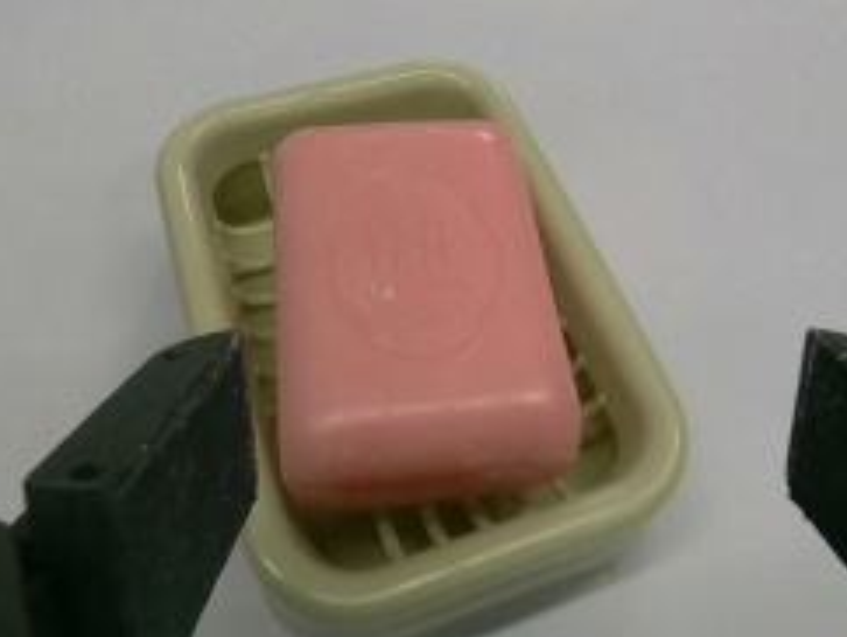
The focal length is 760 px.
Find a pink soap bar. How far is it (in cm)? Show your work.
Location: (428, 411)
Opposite edges: (277, 322), (552, 302)
Apparent size = √((552 - 277)² + (322 - 302)²) = 276 px
True size ≈ 5.0 cm
Depth = focal length · true size / apparent size = 760 · 5.0 / 276 = 13.8 cm
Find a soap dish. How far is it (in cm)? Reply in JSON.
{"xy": [376, 575], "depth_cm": 12.6}
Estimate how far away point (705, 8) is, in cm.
25.4
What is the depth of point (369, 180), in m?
0.148
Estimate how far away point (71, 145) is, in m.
0.211
